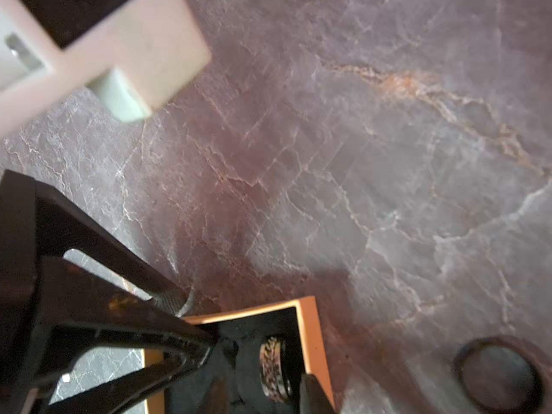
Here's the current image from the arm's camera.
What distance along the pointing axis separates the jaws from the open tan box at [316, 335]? Around 0.8 in.
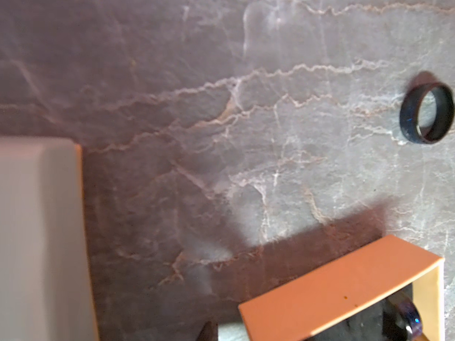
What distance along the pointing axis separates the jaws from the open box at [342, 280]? Around 0.3 in.
